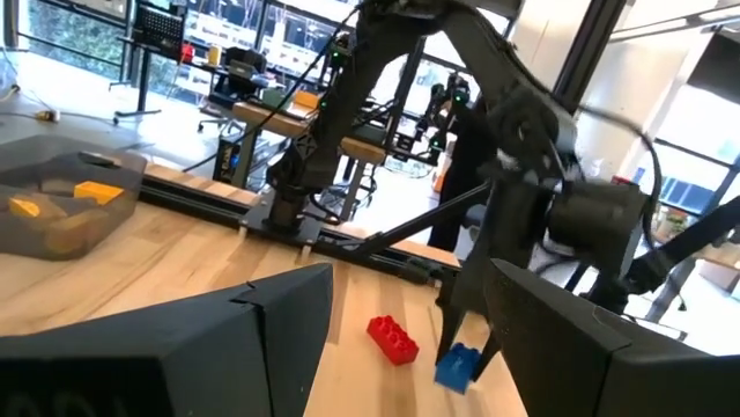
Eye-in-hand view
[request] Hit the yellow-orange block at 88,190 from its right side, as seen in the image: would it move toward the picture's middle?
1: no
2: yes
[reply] 1: no
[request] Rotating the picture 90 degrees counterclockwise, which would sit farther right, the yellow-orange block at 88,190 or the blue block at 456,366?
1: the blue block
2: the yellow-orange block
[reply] 1: the blue block
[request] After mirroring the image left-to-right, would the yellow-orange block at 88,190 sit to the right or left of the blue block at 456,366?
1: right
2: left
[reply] 1: right
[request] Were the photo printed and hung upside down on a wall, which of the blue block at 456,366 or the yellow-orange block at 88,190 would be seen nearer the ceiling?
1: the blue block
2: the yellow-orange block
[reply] 1: the blue block
